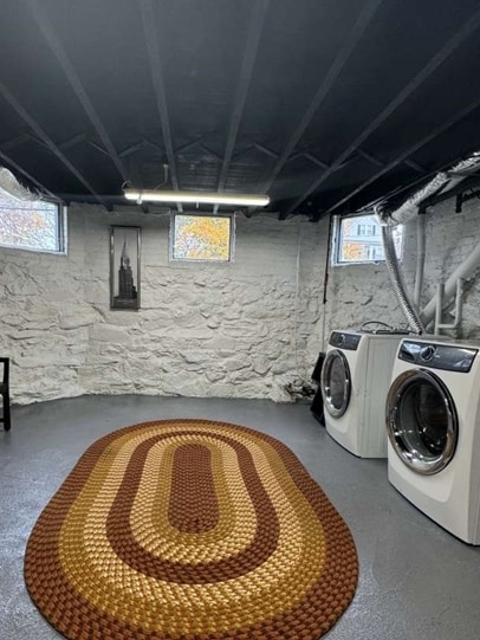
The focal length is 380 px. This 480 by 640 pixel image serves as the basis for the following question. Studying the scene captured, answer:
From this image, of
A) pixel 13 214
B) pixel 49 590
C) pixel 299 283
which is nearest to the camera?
pixel 49 590

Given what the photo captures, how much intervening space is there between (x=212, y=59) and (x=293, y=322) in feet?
10.7

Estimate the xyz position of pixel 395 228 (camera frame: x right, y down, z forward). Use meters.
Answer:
(1.71, -0.99, 4.46)

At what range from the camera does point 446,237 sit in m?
3.85

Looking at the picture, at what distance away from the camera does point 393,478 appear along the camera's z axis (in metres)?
2.50

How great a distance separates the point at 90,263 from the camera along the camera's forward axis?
4578 mm

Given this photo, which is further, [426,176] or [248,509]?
[426,176]

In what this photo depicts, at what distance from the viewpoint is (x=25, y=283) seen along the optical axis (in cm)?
408

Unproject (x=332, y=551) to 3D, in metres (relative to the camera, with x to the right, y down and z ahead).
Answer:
(0.44, 1.12, 1.77)

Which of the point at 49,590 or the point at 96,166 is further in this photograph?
the point at 96,166

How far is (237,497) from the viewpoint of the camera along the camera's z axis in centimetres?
223

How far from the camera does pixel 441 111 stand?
248cm

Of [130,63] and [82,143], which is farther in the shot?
[82,143]

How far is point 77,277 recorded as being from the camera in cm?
448

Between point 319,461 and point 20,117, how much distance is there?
3248 mm

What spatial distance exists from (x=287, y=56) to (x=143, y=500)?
2.54 m

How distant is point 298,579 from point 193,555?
483 millimetres

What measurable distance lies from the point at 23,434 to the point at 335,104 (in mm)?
3443

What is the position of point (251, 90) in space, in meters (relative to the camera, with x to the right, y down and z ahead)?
(0.05, -1.33, 2.33)

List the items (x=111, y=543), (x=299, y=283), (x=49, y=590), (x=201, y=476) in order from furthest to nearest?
(x=299, y=283) → (x=201, y=476) → (x=111, y=543) → (x=49, y=590)

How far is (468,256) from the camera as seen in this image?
11.1 ft

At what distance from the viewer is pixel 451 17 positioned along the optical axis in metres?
1.78

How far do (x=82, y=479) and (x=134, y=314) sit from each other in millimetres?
2621
